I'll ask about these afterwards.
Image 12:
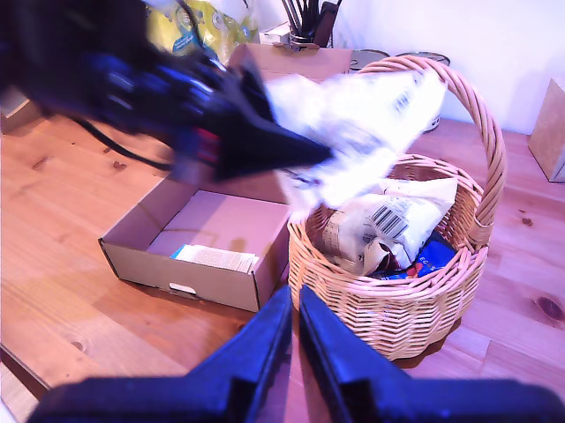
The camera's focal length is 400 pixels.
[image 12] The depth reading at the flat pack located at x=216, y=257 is 50.4 centimetres.
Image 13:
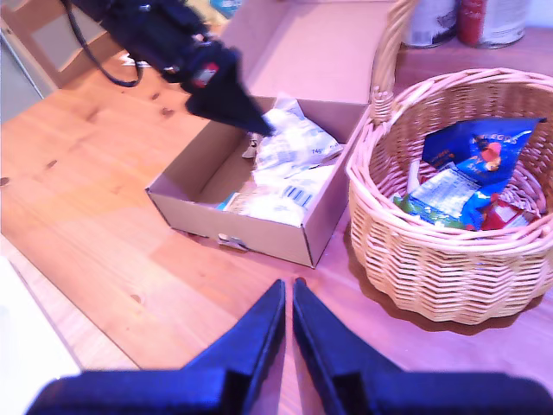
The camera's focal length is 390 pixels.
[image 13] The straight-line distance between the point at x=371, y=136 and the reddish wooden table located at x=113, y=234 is 34.3 centimetres.
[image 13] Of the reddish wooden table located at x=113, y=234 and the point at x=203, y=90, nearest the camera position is the point at x=203, y=90.
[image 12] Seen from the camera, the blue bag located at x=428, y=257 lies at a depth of 41.8 centimetres.
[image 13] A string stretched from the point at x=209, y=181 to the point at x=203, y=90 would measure 23.5 centimetres.
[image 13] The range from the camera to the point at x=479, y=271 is 26.3 centimetres.
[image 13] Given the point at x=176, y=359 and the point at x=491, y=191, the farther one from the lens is the point at x=176, y=359.
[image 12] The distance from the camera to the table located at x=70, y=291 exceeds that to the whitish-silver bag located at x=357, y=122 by 23.4 centimetres.
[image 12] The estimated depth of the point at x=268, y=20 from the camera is 81.0 centimetres.
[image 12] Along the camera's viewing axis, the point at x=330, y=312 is 10.9 centimetres out.
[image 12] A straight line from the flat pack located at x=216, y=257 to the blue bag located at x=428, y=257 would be 25.2 centimetres long.
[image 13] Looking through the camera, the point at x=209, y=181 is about 52.5 centimetres away.
